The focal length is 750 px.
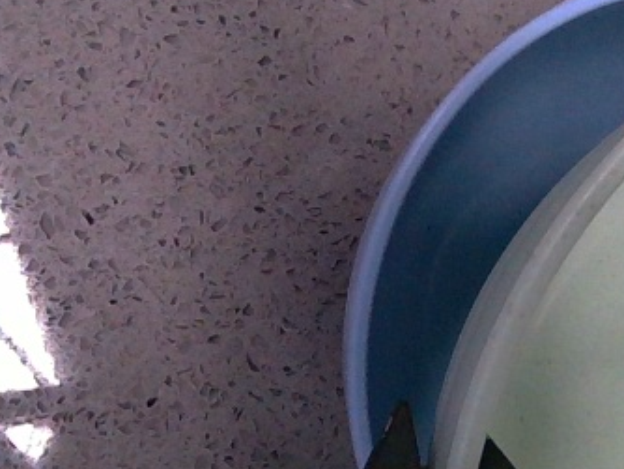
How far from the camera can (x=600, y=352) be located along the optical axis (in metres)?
0.12

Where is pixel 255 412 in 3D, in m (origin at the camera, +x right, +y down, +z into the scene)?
(-0.012, 0.039, 0.163)

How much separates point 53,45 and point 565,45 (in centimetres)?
10.2

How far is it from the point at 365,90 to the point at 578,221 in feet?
0.33

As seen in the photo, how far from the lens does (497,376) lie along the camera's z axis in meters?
0.08

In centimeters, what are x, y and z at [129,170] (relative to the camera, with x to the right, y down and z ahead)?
(-3.8, -1.3, 16.0)

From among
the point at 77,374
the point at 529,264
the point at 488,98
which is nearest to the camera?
the point at 529,264

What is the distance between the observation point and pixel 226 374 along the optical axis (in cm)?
16.3

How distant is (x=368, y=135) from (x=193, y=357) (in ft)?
0.21

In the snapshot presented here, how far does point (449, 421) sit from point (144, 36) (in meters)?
0.11

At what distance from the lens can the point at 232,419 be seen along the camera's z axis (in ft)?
0.53

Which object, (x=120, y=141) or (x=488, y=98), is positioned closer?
(x=488, y=98)

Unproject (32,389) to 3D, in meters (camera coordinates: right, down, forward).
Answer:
(-0.058, 0.032, 0.156)

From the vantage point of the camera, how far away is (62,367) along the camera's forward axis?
157 millimetres

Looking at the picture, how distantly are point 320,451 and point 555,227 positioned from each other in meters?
0.11

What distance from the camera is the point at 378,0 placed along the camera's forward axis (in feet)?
0.55

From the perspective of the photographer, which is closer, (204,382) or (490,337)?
(490,337)

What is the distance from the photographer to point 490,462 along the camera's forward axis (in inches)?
3.31

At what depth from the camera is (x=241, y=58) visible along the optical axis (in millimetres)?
164

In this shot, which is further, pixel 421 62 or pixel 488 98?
pixel 421 62

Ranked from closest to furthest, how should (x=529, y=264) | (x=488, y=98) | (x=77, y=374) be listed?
1. (x=529, y=264)
2. (x=488, y=98)
3. (x=77, y=374)

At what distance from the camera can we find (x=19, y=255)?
156 mm
